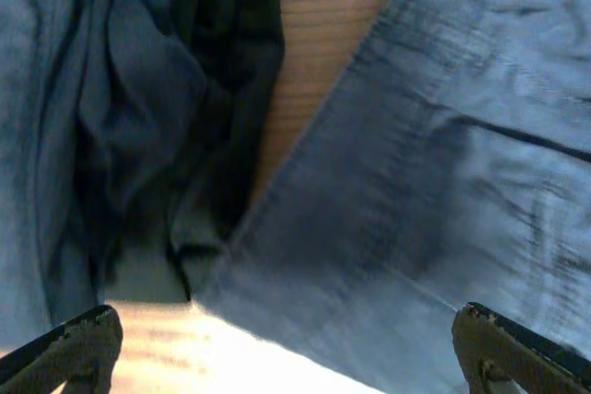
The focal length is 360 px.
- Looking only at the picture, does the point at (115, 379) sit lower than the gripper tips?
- Yes
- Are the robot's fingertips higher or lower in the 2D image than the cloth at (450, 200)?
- Lower
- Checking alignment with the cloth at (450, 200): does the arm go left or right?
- Right
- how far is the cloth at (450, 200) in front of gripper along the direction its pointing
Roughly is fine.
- 0.08 m
